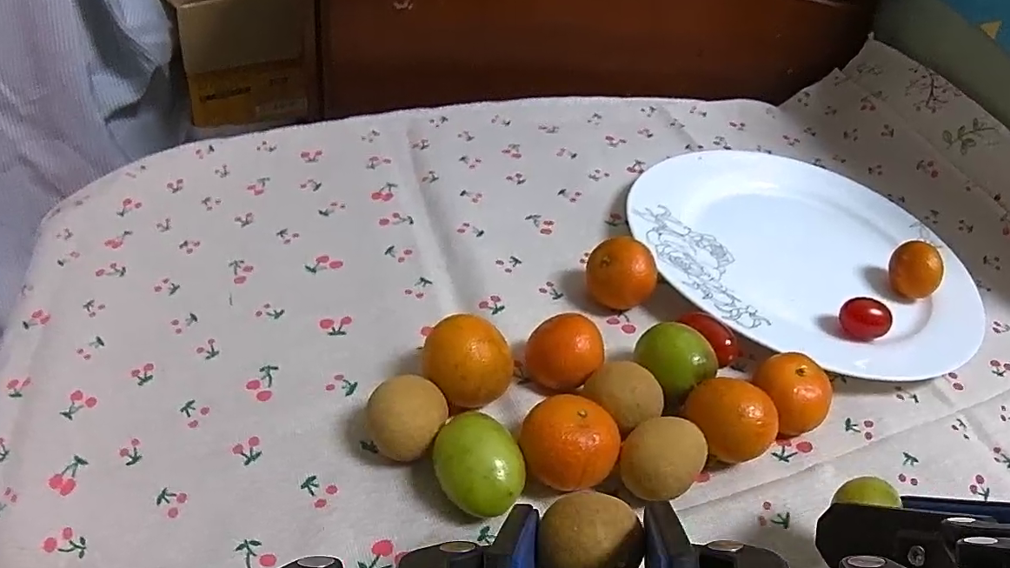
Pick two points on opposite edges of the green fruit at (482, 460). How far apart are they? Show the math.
Real span ≈ 2.7 cm
Endpoints: (447, 496), (509, 434)
Span in the image = √((509 - 447)² + (496 - 434)²) = 88 px
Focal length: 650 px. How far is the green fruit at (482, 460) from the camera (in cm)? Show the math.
Depth = focal length × real span / span in the image = 650 × 2.7 / 88 = 19.9 cm
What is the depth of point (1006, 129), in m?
0.36
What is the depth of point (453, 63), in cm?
43.1
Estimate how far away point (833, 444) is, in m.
0.24
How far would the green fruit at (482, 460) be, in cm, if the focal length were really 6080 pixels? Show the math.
Depth = focal length × real span / span in the image = 6080 × 2.7 / 88 = 186.5 cm
